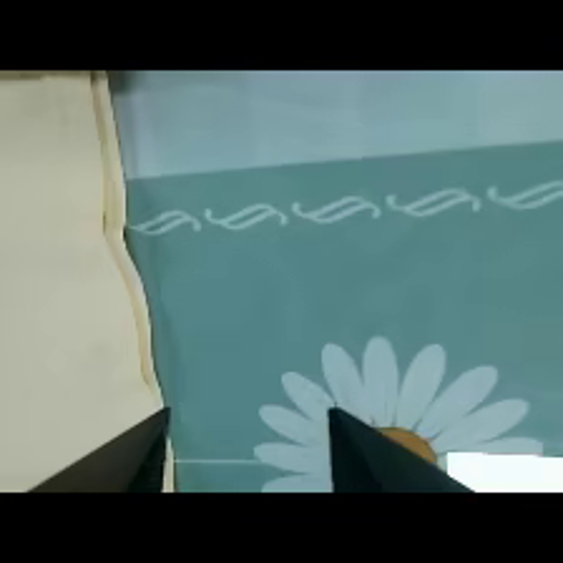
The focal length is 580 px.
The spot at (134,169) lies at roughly 231 mm from the camera.
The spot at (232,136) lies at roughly 219 mm from the camera.
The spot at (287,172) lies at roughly 219 mm from the camera.
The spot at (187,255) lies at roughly 239 mm from the camera.
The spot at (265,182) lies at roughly 222 mm from the camera.
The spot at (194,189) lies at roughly 229 mm from the camera.
